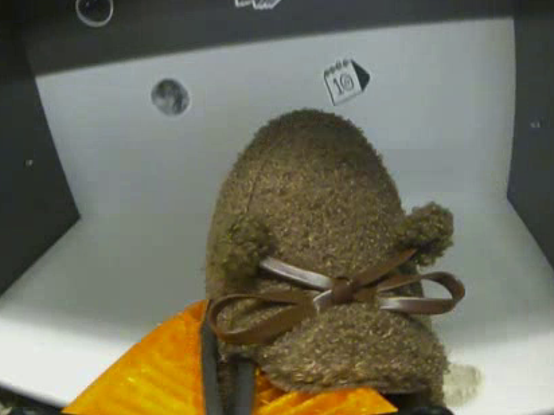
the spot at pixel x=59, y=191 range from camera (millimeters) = 461
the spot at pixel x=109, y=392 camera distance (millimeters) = 94
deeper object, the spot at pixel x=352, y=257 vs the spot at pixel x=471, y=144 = spot at pixel x=471, y=144
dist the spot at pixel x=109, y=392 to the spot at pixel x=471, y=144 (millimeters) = 391
